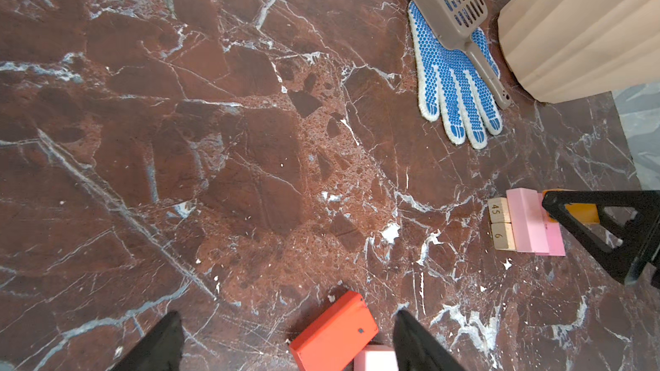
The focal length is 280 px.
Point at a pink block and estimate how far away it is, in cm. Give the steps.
Location: (525, 208)
Edges: (511, 224), (542, 219)
Span in pixels = sqrt((542 - 511)^2 + (224 - 219)^2) = 31 px
Real span ≈ 3.2 cm
Distance from the camera = focal length * real span / span in pixels = 280 * 3.2 / 31 = 28.9 cm
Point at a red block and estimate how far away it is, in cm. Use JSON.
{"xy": [341, 332], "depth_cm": 19.3}
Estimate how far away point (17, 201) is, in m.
0.153
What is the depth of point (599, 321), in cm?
34.1
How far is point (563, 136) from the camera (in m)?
0.413
